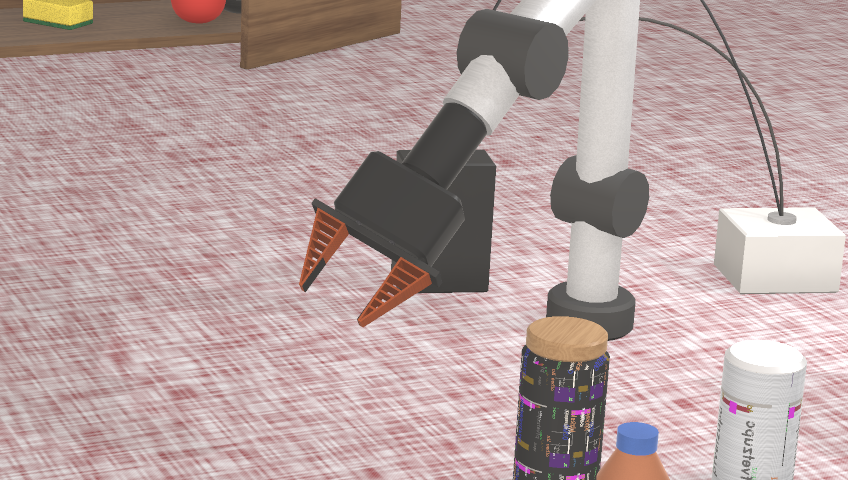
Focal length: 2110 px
Out of the jar at x=561, y=400 and the spot at pixel x=90, y=269, which is closer in?
the jar at x=561, y=400
Is the spot at pixel x=529, y=310 out past 4.6 meters from the camera? Answer yes or no.
no
What's the depth to the spot at pixel x=381, y=303? Report lengths in metres.
1.72 meters
Is the spot at pixel x=483, y=105 less than 4 meters away from where the picture was taken? Answer yes or no.
yes
